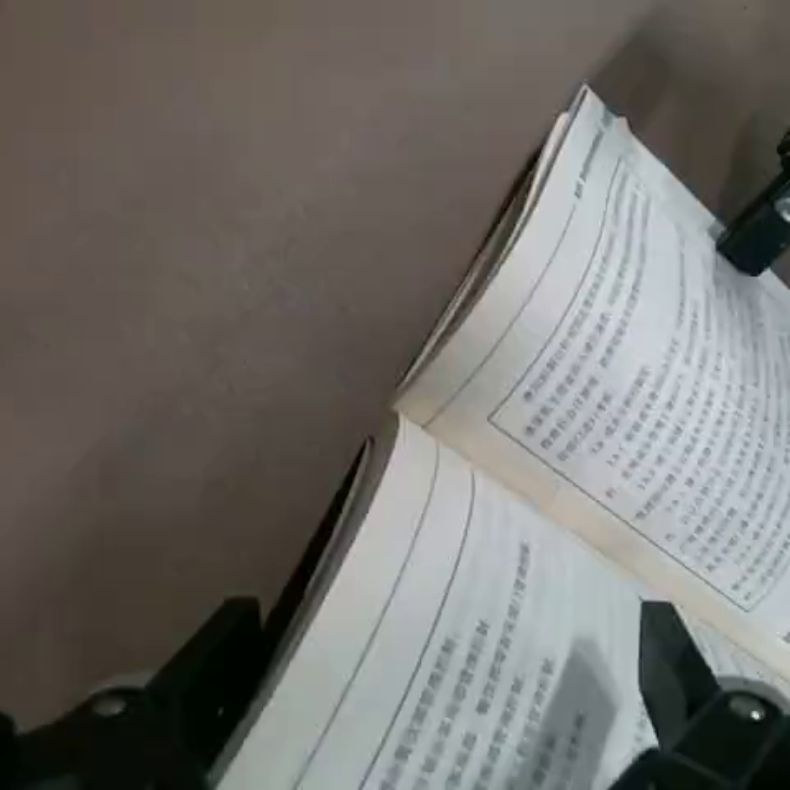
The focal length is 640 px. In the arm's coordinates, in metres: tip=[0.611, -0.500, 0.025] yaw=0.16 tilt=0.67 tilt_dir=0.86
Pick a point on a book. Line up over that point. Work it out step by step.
Book: pixel (701, 413)
Where the gripper would land: (456, 610)
Error right in the image: about 0.085 m
Error up in the image: about 0.059 m
Image right, in the arm's axes = (cos(yaw), sin(yaw)) = (cos(0.16), sin(0.16)) = (0.987, 0.159)
Image up, in the arm's axes = (-sin(yaw), cos(yaw)) = (-0.159, 0.987)
Move = error right * image right + error up * image up = 0.085 * (0.987, 0.159) + 0.059 * (-0.159, 0.987) = (0.075, 0.072) m
Goal = tip + move = (0.611, -0.500) + (0.075, 0.072) = (0.686, -0.428) m
Distance to move = sqrt(0.075^2 + 0.072^2) = 0.104 m
Already lined up (within 0.02 m)? 0.104 >= 0.02, so no
